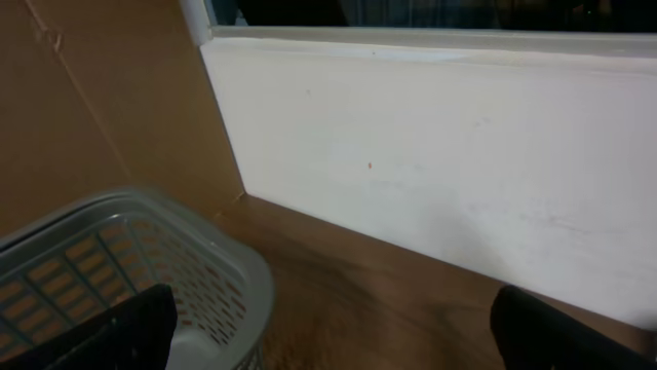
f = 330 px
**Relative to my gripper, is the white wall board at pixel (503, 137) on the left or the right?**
right

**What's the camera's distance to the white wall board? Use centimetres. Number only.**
42.9

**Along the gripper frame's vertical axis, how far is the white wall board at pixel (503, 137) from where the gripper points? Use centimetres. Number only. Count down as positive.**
6.0

